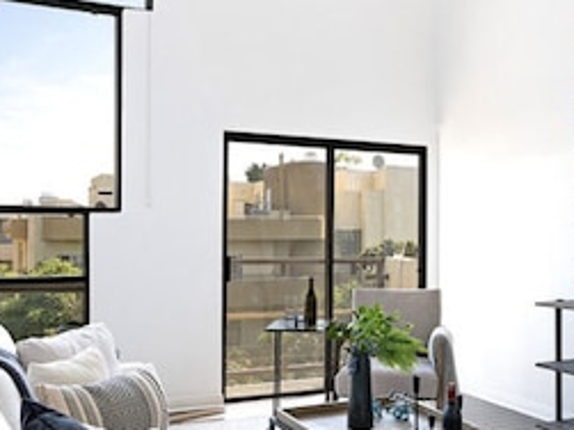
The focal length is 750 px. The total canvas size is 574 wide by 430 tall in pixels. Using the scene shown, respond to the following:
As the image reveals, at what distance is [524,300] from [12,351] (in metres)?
3.49

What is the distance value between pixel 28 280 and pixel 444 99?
3536 mm

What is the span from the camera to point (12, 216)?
5.29 meters

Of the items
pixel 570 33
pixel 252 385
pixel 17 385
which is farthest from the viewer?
pixel 252 385

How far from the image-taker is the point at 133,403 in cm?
289

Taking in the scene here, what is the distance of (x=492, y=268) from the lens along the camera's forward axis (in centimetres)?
567

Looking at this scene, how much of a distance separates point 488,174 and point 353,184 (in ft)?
3.71

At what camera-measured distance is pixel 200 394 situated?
5.58 m

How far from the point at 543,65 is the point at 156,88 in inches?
108

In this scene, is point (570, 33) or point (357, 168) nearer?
point (570, 33)

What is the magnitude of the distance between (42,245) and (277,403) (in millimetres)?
1925

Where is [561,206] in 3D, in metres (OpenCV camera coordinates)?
(1.87, -0.06, 4.96)

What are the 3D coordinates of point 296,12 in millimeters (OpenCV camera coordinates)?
(93, -1595, 6006)

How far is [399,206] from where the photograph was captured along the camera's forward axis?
6.46m

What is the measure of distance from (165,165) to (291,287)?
1.39m

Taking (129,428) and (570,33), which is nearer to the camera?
(129,428)

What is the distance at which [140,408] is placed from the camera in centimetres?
289

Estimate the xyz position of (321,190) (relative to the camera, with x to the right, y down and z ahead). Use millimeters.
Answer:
(298, -195, 6158)

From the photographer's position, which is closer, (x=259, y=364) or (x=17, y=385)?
(x=17, y=385)

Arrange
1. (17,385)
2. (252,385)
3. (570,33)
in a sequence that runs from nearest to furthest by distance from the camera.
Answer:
1. (17,385)
2. (570,33)
3. (252,385)

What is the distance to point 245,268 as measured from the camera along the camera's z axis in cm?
591

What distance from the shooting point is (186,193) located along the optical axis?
561 centimetres

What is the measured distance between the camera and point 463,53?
607 cm
